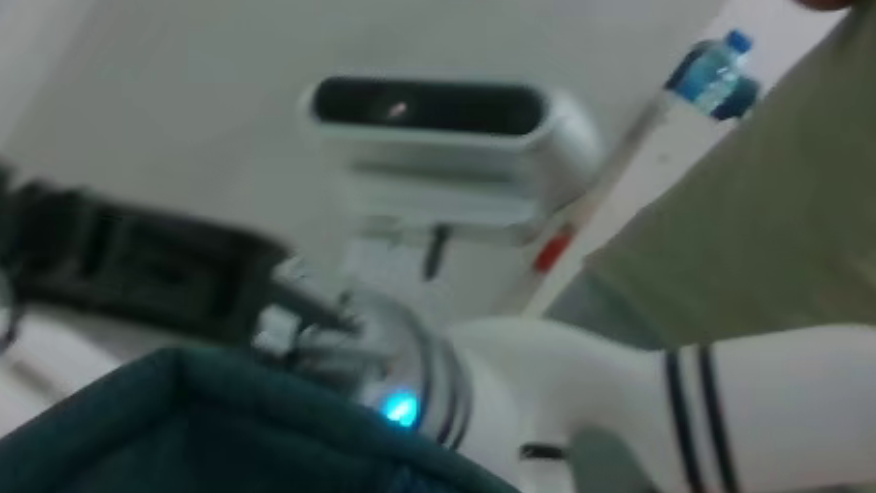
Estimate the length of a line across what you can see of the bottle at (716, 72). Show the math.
True size ≈ 10.1 cm
Edges: (690, 102), (748, 37)
Size in pixels = √((748 − 690)² + (102 − 37)²) = 87 px
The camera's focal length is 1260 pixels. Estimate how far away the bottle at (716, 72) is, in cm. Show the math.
Depth = focal length × true size ÷ size in pixels = 1260 × 10.1 ÷ 87 = 146.3 cm
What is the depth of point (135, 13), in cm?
135.5
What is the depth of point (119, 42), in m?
1.36
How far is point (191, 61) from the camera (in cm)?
137.3
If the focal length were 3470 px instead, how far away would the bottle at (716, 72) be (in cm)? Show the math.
Depth = focal length × true size ÷ size in pixels = 3470 × 10.1 ÷ 87 = 402.8 cm
